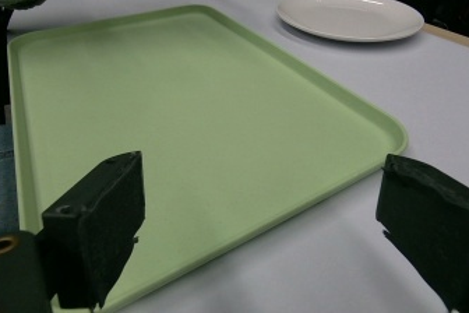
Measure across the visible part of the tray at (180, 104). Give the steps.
Actual size ≈ 27.7 cm
Edge pixels: (18, 199), (289, 54)
Apparent size = √((289 - 18)² + (199 - 54)²) = 307 px
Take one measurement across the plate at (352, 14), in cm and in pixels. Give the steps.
Actual size ≈ 19.6 cm
Edge pixels: (276, 11), (423, 20)
Apparent size = √((423 - 276)² + (20 - 11)²) = 147 px
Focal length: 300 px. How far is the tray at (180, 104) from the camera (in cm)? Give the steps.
Distance = focal length × actual size / apparent size = 300 × 27.7 / 307 = 27.1 cm
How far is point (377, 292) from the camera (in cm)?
15.8
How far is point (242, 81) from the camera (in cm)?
31.2
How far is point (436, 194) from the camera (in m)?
0.073
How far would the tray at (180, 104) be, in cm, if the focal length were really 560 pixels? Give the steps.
Distance = focal length × actual size / apparent size = 560 × 27.7 / 307 = 50.5 cm
